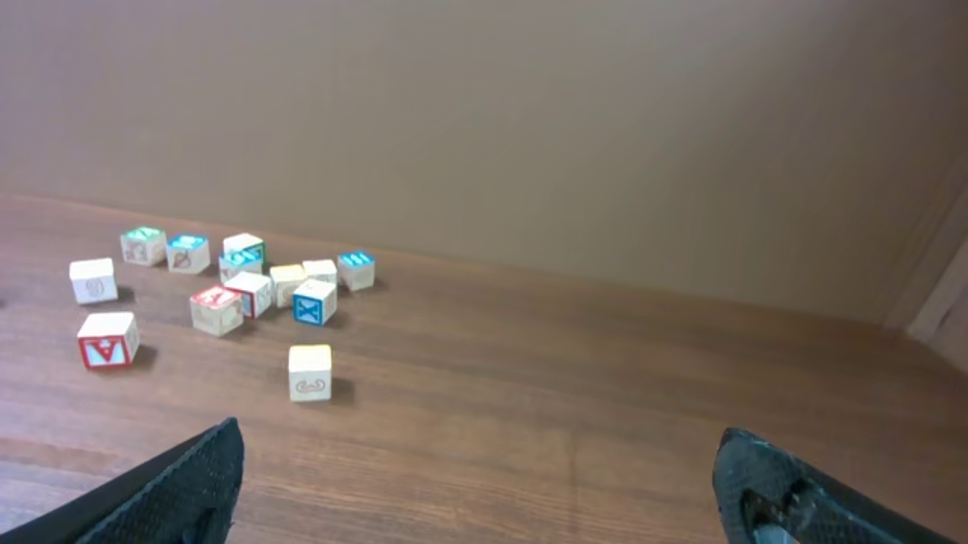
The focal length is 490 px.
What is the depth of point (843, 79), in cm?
52.7
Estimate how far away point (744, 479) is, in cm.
8.5
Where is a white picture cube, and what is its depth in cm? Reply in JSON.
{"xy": [310, 357], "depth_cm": 36.8}
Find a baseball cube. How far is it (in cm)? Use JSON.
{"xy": [142, 241], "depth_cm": 50.9}
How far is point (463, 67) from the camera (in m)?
0.548
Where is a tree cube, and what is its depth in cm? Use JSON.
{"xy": [93, 272], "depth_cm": 43.6}
